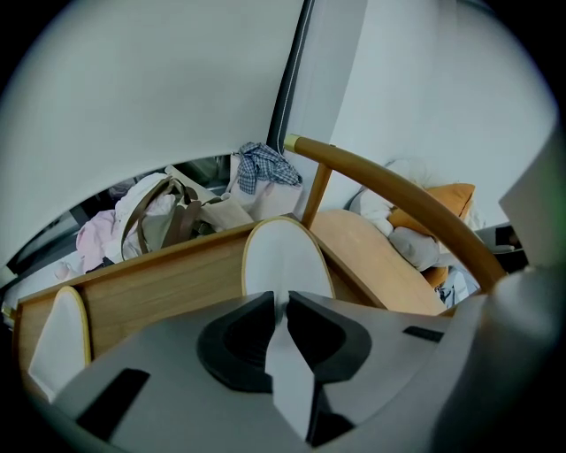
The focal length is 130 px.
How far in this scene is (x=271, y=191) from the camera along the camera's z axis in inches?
17.10

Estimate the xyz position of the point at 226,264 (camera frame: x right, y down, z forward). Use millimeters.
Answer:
(-66, 46, 157)

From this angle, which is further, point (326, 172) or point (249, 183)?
point (249, 183)

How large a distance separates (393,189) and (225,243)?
202 mm

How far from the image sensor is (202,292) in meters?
0.127

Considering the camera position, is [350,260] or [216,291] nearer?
[216,291]

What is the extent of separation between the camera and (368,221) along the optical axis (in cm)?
65.4

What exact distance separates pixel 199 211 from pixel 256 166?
0.261 meters

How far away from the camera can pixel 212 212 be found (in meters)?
0.299

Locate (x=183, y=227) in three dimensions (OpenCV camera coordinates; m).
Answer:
(-0.220, 0.000, 0.267)

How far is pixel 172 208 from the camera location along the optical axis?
32.4cm

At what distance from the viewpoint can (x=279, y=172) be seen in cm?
39.5

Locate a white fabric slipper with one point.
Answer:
(285, 256)

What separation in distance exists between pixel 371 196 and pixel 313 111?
1.919 feet

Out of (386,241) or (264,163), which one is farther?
(386,241)

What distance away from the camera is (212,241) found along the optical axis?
0.167m

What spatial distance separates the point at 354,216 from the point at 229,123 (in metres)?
0.723

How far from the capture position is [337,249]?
47.0cm
